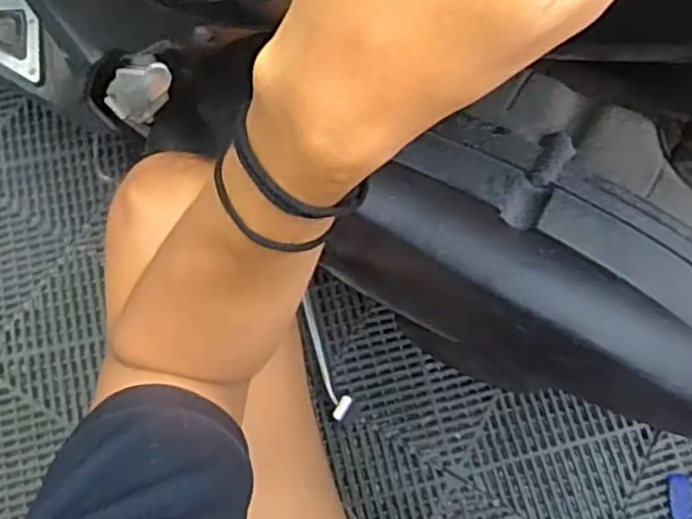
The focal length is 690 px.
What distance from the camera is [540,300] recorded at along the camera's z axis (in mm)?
397

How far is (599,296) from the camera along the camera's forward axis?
38.5cm

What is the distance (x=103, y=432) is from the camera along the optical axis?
0.988ft

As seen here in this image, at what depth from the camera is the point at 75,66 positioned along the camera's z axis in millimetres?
507

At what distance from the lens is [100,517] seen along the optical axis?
259 mm

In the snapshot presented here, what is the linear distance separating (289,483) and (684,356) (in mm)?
271

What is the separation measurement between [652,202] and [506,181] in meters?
0.081

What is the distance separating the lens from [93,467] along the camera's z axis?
0.284 meters

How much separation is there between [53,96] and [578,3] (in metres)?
0.549

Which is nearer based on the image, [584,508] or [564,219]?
[564,219]

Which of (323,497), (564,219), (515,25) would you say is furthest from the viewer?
(323,497)

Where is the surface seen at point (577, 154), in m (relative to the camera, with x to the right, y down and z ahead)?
(0.131, -0.059, 0.389)

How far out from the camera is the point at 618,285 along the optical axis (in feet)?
1.244

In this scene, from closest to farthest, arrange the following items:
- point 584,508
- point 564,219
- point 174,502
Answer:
point 174,502 → point 564,219 → point 584,508

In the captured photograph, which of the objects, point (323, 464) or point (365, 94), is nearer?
point (365, 94)

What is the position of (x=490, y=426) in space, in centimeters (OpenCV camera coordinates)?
(18.6, 21.4, 88.4)

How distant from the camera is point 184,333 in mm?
321

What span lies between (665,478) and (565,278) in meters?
0.618

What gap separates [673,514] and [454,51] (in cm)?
86.0

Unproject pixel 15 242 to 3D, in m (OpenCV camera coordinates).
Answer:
(-0.458, -0.023, 0.943)

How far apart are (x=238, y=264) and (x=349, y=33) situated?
0.116 metres

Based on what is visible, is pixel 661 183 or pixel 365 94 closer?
pixel 365 94

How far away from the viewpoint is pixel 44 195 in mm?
970
